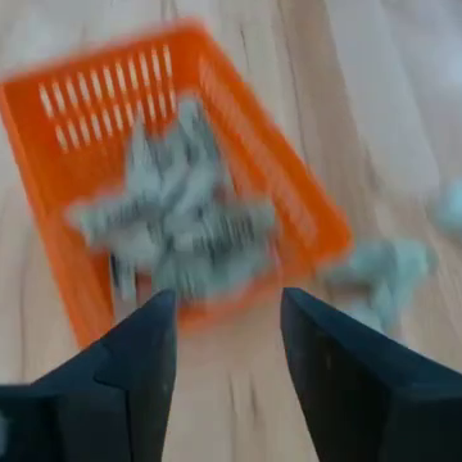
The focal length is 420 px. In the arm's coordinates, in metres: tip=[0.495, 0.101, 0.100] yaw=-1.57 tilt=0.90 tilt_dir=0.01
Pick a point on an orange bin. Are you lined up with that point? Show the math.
Orange bin: at (71, 103)
Where the gripper would land if it went straight down: (221, 387)
Offset right in the picture ≈ -0.079 m
Offset up in the picture ≈ 0.138 m
Picture right, in the arm's axes = (cos(yaw), sin(yaw)) = (cos(-1.57), sin(-1.57)) = (0.001, -1.000)
Picture up, in the arm's axes = (-sin(yaw), cos(yaw)) = (1.000, 0.001)
Move = offset right · picture right + offset up · picture up = -0.079 · (0.001, -1.000) + 0.138 · (1.000, 0.001) = (0.138, 0.079) m
Target = tip + move = (0.495, 0.101) + (0.138, 0.079) = (0.633, 0.180) m
Length of the move = √(0.138² + 0.079²) = 0.159 m
Lined up (within 0.02 m)? 0.159 ≥ 0.02, so no
